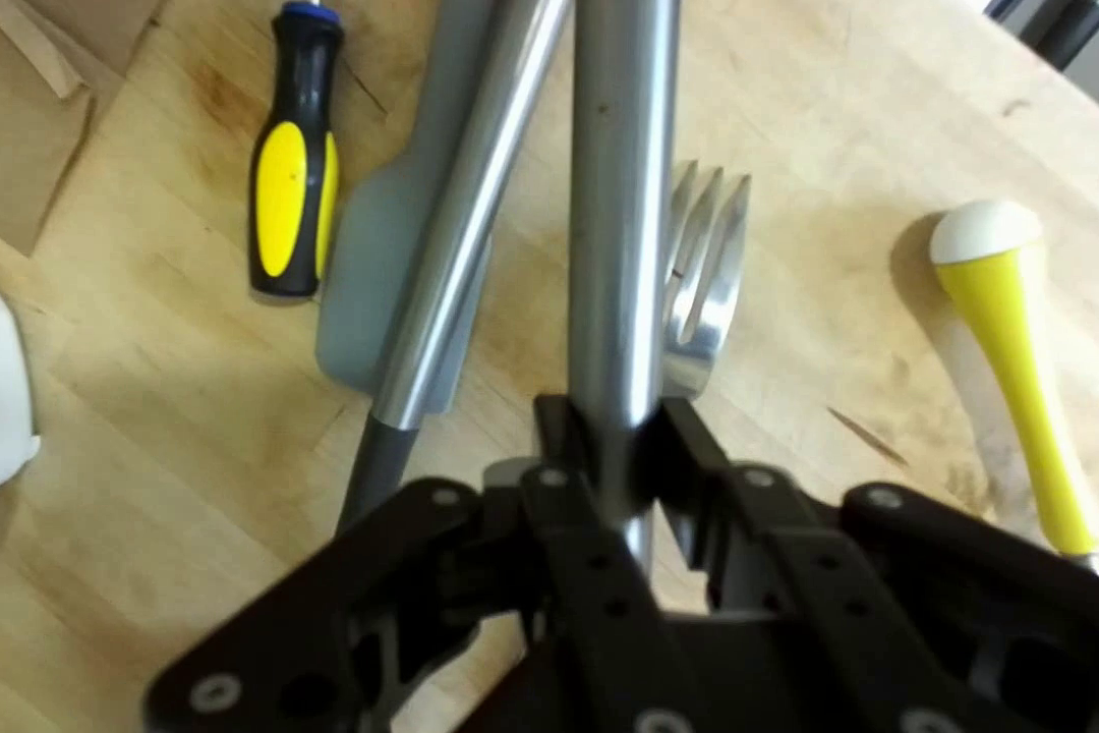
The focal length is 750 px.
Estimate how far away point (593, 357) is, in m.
0.156
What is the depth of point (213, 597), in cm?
29.7
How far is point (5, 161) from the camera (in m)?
0.270
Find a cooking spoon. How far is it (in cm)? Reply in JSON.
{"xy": [624, 224], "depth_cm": 14.7}
